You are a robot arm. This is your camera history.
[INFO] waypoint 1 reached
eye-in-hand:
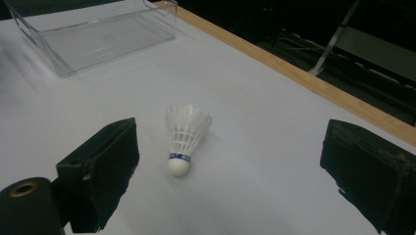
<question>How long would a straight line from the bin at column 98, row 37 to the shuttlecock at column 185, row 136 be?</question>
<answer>~23.9cm</answer>
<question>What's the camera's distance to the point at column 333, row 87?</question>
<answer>~47.2cm</answer>
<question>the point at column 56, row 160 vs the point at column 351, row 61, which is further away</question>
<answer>the point at column 351, row 61</answer>
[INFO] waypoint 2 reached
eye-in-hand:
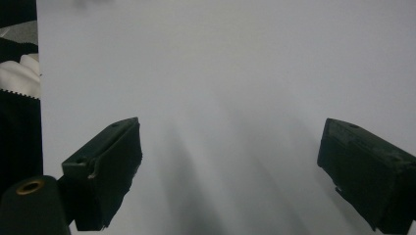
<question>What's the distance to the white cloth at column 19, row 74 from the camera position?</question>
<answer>~25.8cm</answer>
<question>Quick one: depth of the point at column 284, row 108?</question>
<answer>~15.6cm</answer>
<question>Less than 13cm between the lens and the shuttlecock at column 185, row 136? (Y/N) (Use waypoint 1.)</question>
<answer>N</answer>
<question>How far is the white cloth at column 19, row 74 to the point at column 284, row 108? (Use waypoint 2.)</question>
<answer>~30.5cm</answer>
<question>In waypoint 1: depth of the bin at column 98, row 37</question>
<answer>~34.9cm</answer>
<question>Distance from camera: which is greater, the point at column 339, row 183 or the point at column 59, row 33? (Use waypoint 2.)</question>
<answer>the point at column 59, row 33</answer>
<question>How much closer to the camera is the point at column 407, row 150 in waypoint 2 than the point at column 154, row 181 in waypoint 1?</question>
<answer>11.5cm</answer>
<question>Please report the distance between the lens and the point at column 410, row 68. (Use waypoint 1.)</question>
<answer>~128.4cm</answer>
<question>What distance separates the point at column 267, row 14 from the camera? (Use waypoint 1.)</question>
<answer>~177.5cm</answer>
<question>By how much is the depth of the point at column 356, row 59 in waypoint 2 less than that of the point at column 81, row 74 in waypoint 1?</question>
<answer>17.8cm</answer>
